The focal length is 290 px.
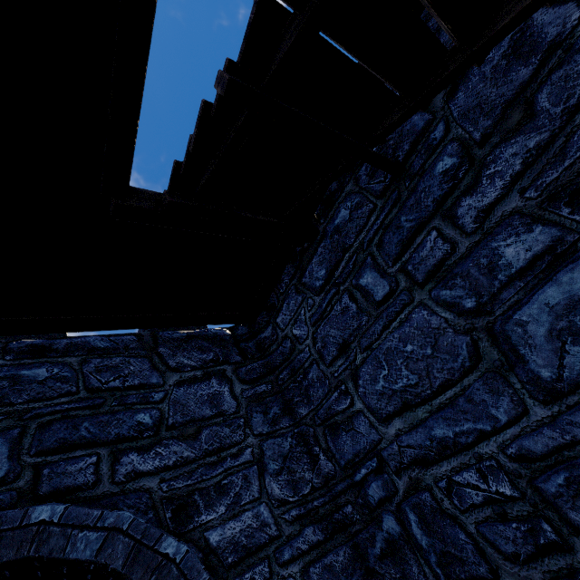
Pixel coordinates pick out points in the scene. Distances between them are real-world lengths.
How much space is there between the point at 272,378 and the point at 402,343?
6.41ft

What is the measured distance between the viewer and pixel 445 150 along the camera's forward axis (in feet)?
7.66

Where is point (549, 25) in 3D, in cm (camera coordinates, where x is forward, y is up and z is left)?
(184, 168, -165)

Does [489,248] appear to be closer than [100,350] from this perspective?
Yes

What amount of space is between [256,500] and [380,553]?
123 centimetres

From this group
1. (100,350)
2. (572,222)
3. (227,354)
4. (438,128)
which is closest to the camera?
(572,222)

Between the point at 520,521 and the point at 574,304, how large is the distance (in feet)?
4.77

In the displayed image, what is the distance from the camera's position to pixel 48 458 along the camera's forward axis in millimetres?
2389

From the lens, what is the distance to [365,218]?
116 inches

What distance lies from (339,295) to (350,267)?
34cm

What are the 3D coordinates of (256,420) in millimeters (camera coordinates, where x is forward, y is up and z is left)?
(3467, -1555, 395)

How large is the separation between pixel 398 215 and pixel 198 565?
330 cm

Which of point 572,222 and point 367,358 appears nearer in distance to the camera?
point 572,222

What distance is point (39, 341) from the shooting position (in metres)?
3.06

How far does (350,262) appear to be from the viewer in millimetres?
3084

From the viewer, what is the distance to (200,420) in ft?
10.4

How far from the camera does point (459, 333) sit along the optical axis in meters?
2.22

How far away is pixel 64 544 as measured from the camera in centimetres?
201

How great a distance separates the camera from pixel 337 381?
3184mm

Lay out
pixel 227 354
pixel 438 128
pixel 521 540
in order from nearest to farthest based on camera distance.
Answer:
pixel 521 540 < pixel 438 128 < pixel 227 354

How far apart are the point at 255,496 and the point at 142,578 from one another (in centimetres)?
106

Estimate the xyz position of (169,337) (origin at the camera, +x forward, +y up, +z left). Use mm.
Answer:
(3811, -625, 1590)

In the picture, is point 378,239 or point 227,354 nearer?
point 378,239
